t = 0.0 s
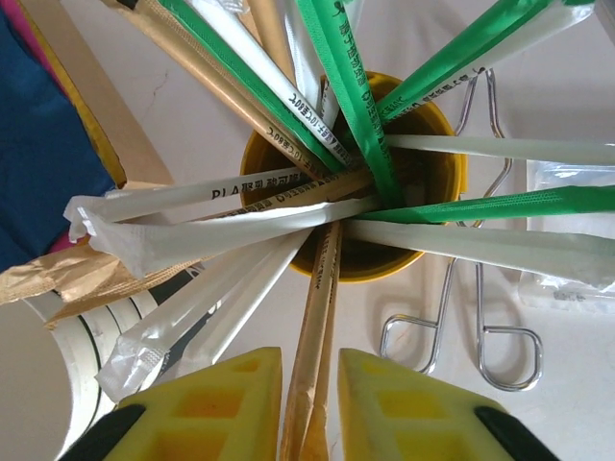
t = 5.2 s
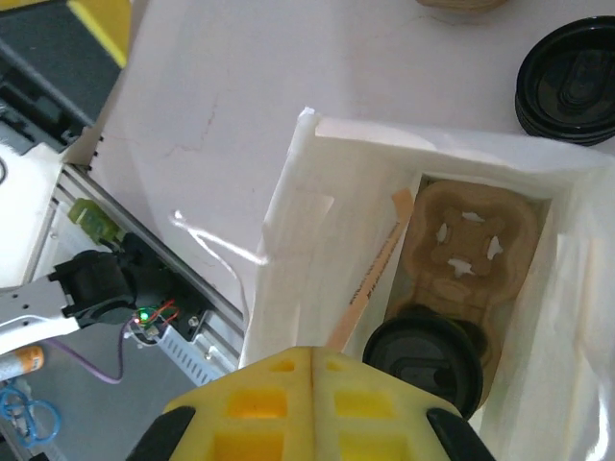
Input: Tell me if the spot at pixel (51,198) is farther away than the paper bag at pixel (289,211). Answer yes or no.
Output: Yes.
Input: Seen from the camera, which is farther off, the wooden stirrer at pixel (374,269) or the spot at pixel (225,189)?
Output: The spot at pixel (225,189).
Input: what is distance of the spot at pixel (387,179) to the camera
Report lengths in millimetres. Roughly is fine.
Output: 278 millimeters.
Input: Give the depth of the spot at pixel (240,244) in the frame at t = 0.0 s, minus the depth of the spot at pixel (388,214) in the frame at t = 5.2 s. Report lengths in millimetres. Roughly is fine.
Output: -182 millimeters.
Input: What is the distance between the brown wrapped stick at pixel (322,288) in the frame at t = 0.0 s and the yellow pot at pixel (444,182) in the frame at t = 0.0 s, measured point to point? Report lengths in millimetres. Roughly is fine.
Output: 75 millimeters.
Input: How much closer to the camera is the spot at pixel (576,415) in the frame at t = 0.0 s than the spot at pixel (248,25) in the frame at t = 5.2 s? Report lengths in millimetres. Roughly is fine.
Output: 244 millimeters.
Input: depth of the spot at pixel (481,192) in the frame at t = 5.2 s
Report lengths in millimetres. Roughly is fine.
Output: 332 millimeters.
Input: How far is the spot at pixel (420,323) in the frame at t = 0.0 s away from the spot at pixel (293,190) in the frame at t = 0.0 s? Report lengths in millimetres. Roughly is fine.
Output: 155 millimeters.
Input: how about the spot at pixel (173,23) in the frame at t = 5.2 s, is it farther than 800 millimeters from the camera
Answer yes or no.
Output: No.
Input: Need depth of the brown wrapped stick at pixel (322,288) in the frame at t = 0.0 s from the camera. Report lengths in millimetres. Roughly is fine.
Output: 139 millimeters.
